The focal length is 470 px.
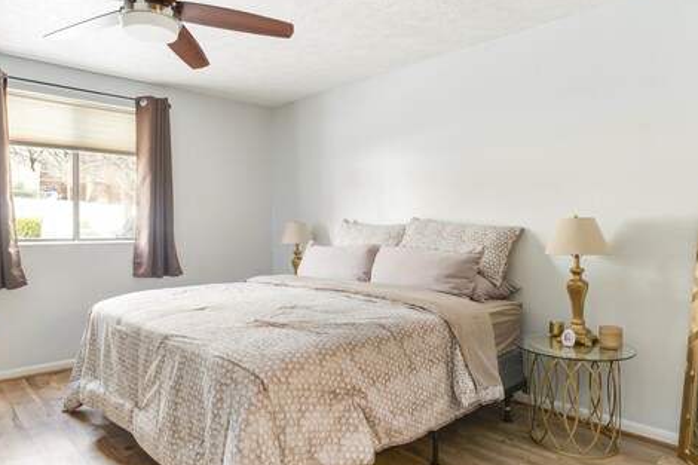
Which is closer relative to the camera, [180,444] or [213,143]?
[180,444]

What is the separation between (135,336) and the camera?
83.9 inches

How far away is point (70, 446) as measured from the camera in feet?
7.45

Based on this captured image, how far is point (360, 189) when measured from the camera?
13.7 ft

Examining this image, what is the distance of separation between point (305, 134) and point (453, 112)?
1.69m

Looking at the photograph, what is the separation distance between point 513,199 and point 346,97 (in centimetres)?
183

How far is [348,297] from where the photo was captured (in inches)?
108

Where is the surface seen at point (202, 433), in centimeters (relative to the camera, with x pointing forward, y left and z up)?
(166, 53, -73)

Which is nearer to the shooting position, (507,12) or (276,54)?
(507,12)

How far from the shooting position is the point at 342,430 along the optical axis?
171 centimetres

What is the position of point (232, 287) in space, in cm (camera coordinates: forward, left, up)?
(322, 81, -38)

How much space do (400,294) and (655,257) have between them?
1.34 metres

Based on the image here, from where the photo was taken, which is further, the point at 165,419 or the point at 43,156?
the point at 43,156

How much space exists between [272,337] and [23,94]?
9.95ft

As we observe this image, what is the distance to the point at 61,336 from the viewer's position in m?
3.57

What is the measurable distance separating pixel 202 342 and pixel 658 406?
93.3 inches

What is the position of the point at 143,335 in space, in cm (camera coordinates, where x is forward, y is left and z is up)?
(208, 93, -47)

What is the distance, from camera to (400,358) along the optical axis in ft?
6.61

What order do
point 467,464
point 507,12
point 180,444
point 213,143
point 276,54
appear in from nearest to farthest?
point 180,444
point 467,464
point 507,12
point 276,54
point 213,143

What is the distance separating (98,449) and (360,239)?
7.47 feet

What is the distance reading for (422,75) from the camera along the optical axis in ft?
12.1

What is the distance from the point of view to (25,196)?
11.6 feet

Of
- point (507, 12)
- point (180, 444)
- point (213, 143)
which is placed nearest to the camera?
point (180, 444)
